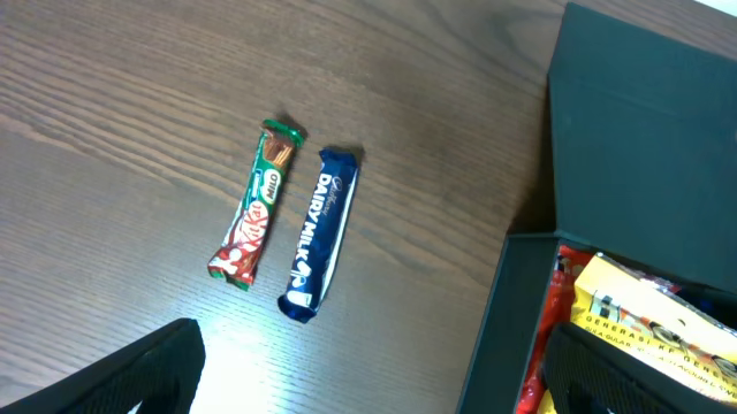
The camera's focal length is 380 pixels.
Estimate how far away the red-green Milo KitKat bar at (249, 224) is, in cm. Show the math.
Physical span ≈ 13.5 cm
Edges: (228, 279), (287, 127)
Apparent span = √((287 - 228)² + (279 - 127)²) = 163 px
Depth = focal length × physical span / apparent span = 380 × 13.5 / 163 = 31.5 cm
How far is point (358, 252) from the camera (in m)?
0.332
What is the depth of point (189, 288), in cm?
31.8
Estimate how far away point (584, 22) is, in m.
0.366
